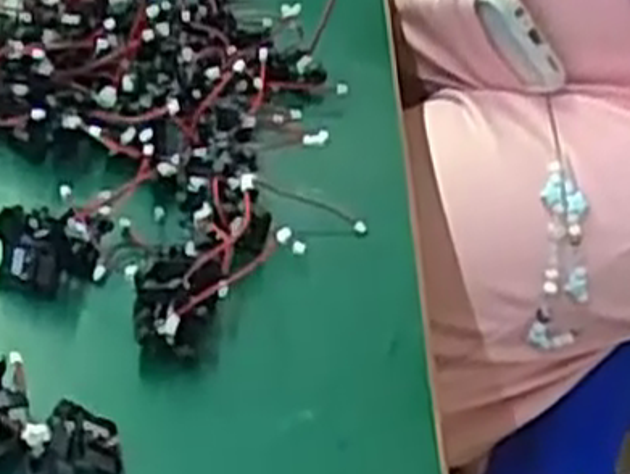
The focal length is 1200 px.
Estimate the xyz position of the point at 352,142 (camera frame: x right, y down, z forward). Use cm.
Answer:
(1.8, -4.6, 58.1)

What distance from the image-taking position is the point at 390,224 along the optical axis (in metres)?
0.533

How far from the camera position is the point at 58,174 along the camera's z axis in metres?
0.534

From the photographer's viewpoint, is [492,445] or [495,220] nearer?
[495,220]

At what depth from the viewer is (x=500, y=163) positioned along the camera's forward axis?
751 mm

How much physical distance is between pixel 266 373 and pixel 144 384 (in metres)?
0.046

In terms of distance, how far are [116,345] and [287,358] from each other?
64mm

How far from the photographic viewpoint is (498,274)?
729mm

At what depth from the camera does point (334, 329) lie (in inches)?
18.75

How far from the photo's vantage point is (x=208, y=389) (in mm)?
437

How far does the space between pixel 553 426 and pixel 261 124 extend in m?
0.381

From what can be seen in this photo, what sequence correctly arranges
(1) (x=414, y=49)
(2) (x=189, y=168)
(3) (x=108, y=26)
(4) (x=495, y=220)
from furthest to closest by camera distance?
(1) (x=414, y=49) > (4) (x=495, y=220) > (3) (x=108, y=26) > (2) (x=189, y=168)

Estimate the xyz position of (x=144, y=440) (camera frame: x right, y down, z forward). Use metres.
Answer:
(-0.058, 0.068, 0.409)

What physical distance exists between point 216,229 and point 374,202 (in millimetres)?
83

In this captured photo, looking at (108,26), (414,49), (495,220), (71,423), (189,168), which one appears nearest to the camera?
(71,423)

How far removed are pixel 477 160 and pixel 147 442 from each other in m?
0.392

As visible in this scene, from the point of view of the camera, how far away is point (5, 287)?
1.519ft

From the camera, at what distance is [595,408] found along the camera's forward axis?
2.793 ft

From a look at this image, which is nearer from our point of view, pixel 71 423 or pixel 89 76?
pixel 71 423

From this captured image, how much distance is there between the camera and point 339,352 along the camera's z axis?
1.525 ft

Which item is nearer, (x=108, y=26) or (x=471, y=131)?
(x=108, y=26)

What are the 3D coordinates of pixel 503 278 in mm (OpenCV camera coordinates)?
(112, 24, 729)

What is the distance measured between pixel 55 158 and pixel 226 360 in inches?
5.71
